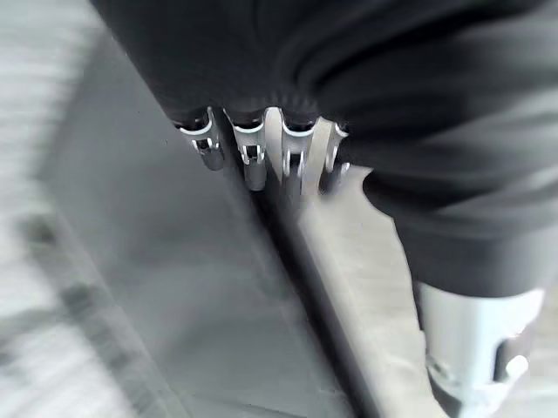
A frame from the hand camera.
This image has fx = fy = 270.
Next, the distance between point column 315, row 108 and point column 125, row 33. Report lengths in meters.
0.046 meters

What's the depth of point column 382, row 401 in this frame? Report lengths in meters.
0.233 meters

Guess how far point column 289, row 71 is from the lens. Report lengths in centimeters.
6.1 centimeters

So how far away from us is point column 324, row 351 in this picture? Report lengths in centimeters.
23.7 centimeters

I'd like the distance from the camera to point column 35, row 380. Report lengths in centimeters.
48.8 centimeters

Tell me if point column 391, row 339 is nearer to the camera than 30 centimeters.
yep

